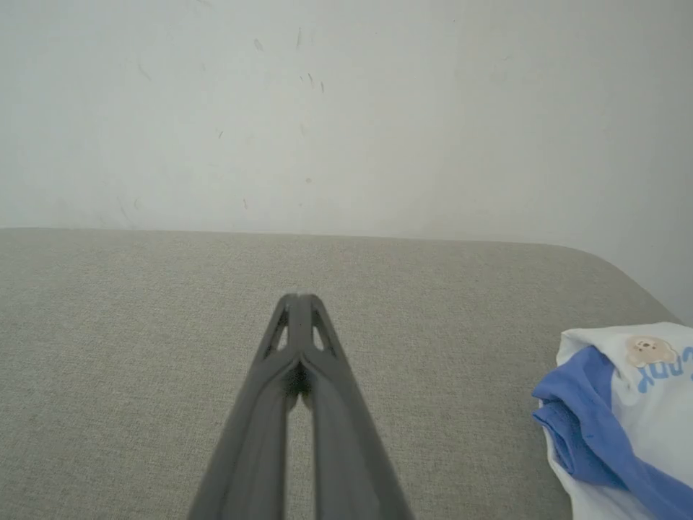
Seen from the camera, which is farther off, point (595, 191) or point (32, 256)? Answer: point (595, 191)
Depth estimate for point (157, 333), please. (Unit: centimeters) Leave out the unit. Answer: 30.7
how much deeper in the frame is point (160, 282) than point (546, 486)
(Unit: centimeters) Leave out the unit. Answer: 15.1
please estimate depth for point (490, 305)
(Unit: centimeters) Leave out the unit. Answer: 38.3
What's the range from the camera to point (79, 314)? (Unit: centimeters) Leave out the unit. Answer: 32.3
